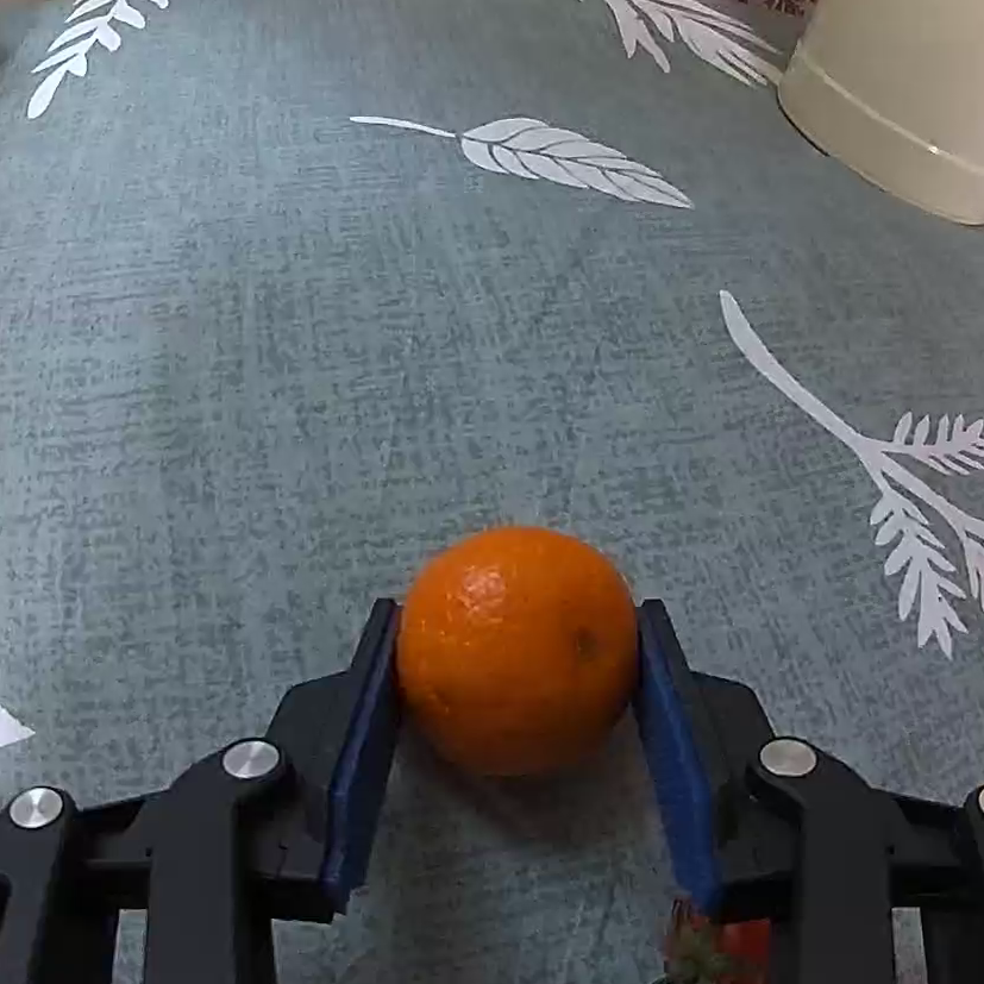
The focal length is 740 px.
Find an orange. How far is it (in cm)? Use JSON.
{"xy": [518, 660], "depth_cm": 9.6}
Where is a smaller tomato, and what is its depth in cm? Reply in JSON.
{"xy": [715, 961], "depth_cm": 8.4}
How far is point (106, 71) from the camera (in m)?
0.234
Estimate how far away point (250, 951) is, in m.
0.049
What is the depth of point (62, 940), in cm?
4.8
